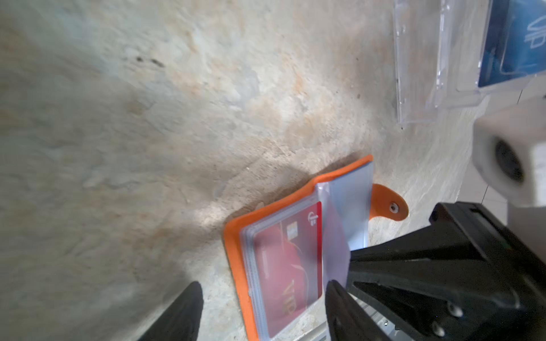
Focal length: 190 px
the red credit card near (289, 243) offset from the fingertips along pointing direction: 34 mm
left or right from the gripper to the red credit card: right
